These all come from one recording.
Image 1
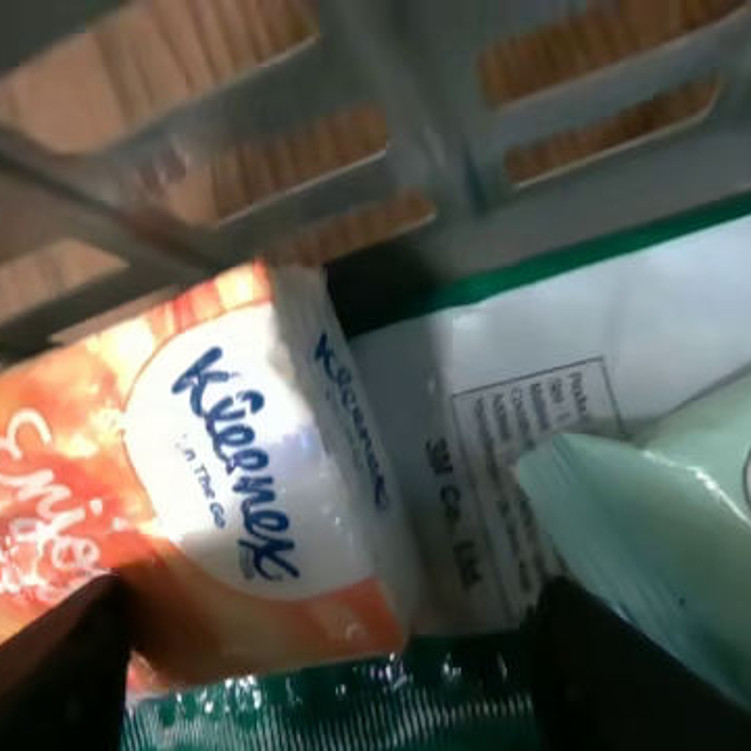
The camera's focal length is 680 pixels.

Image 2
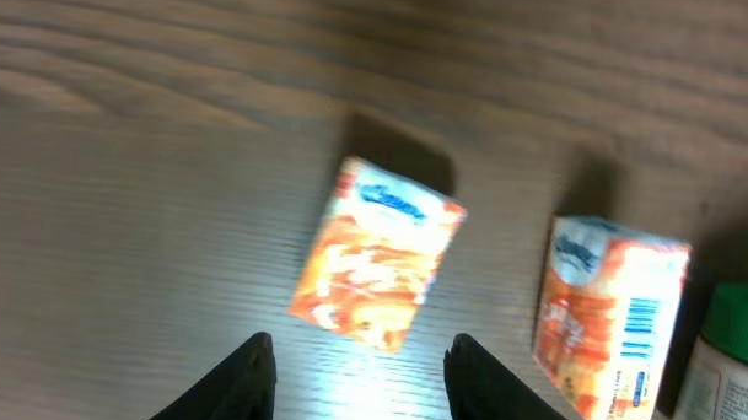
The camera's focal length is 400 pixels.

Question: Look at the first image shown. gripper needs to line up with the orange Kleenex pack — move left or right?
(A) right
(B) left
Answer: (B)

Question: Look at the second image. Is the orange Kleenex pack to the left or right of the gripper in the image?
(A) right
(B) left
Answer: (A)

